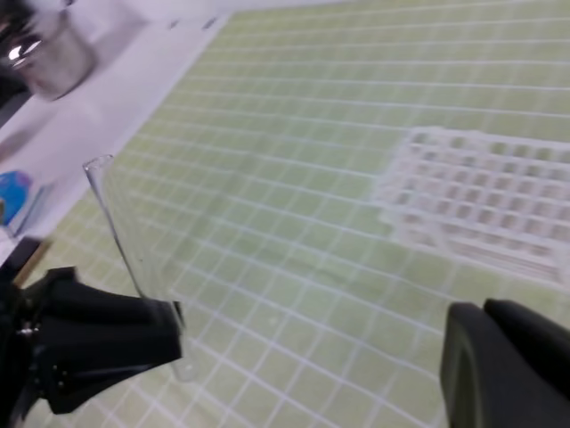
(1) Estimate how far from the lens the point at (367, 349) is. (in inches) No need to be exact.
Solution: I'd estimate 20 in.
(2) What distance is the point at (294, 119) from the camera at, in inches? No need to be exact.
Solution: It's 31 in away.
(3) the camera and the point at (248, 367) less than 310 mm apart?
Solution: No.
